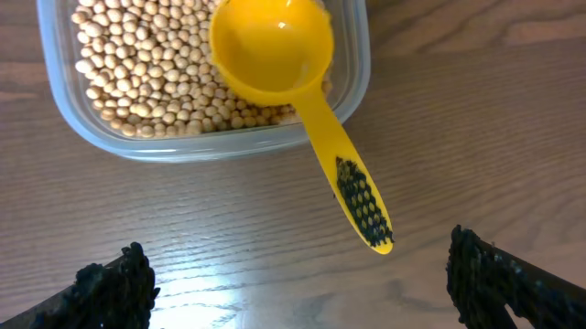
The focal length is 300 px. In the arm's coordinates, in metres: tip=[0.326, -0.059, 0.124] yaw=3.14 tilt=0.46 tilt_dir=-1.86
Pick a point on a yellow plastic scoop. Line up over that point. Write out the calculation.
Yellow plastic scoop: at (271, 36)
Going straight down, the gripper lands at: (265, 211)
Error right in the picture ≈ -0.001 m
Error up in the picture ≈ 0.107 m
Picture right, in the arm's axes = (cos(yaw), sin(yaw)) = (cos(3.14), sin(3.14)) = (-1.000, 0.002)
Picture up, in the arm's axes = (-sin(yaw), cos(yaw)) = (-0.002, -1.000)
Move = error right × picture right + error up × picture up = -0.001 × (-1.000, 0.002) + 0.107 × (-0.002, -1.000) = (0.001, -0.107) m
Target = tip + move = (0.326, -0.059) + (0.001, -0.107) = (0.327, -0.166) m
Length of the move = √(0.001² + (-0.107)²) = 0.107 m
Lined up to begin with (within 0.02 m)? 0.107 ≥ 0.02, so no
